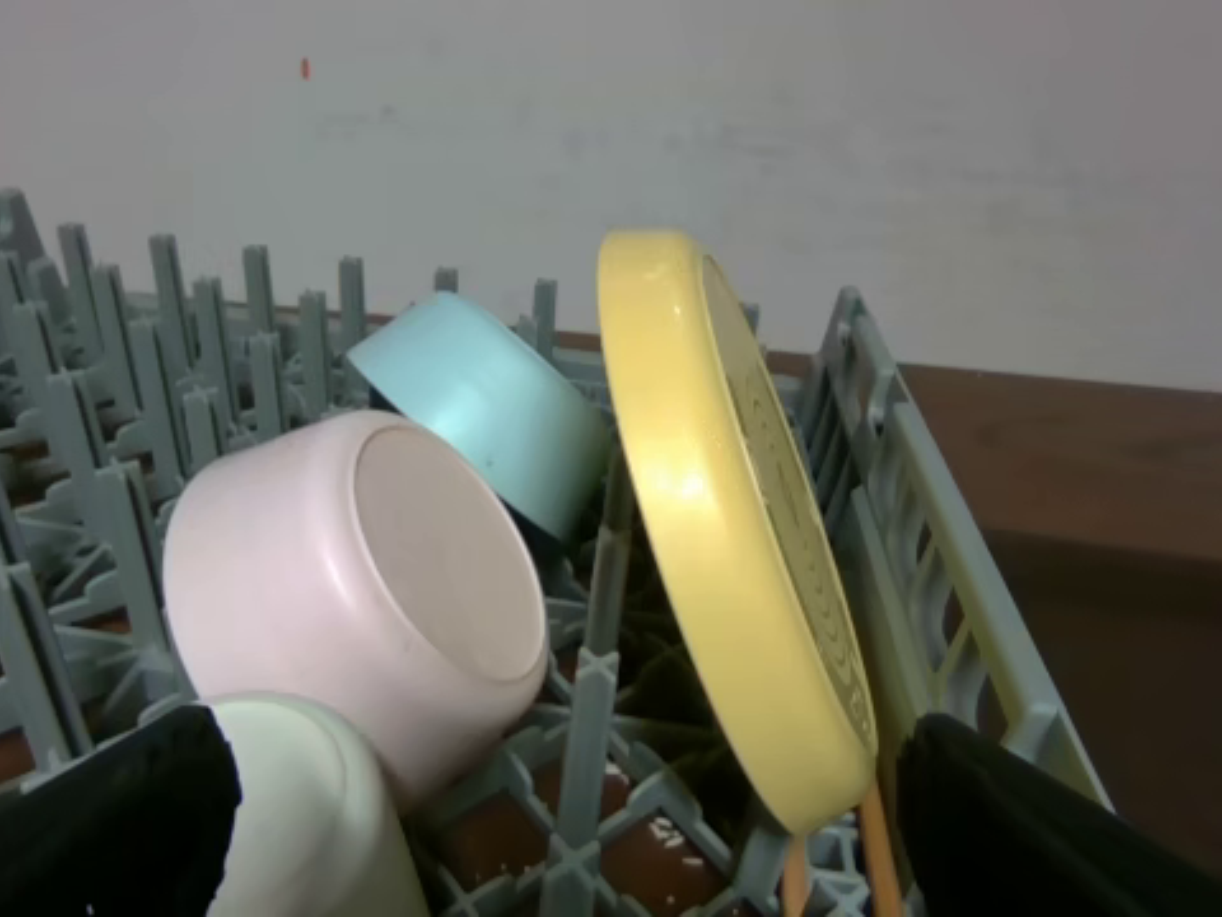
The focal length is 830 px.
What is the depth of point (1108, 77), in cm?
51.6
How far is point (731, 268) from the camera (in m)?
0.590
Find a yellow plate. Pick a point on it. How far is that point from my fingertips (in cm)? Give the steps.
Where the fingertips would meet: at (558, 752), depth ≈ 9.5 cm
Yellow plate: at (721, 482), depth ≈ 17.6 cm
Forward = object depth - fingertip depth = 17.6 - 9.5 = 8.1 cm
Right of the fingertips ≈ 3.4 cm
Down from the fingertips ≈ -2.9 cm
Straight-line distance = √(forward² + right² + down²) = √(8.1² + 3.4² + (-2.9)²) = 9.3 cm
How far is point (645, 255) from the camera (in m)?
0.211
